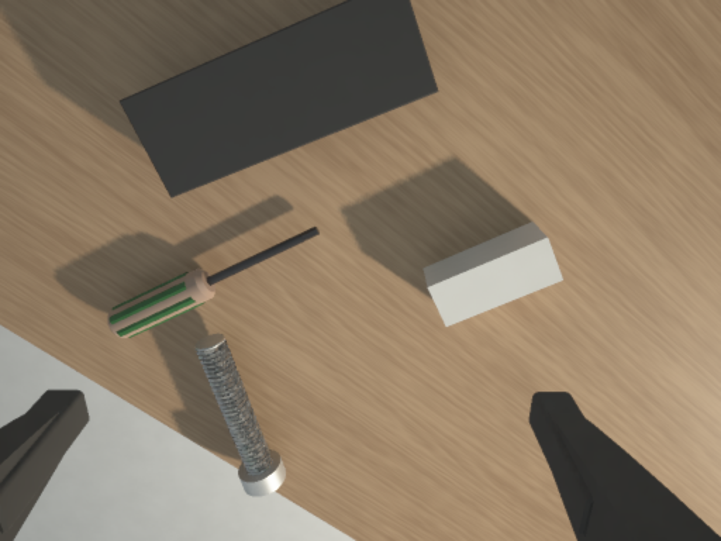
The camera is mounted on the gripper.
larger camera distance the screwdriver seen at [185, 292] or the block seen at [282, 92] - the screwdriver
further back: the bolt seen at [240, 419] or the point at [513, 493] - the point at [513, 493]
the point at [11, 61] z-depth - 0.282 meters
d(the screwdriver seen at [185, 292], the bolt seen at [240, 419]) - 0.093 meters
Euclidean distance the block seen at [282, 92] to the point at [513, 493] - 0.328 meters
the point at [54, 106] to the point at [116, 362] straight line - 0.167 meters
the point at [314, 300] camera range - 0.333 meters
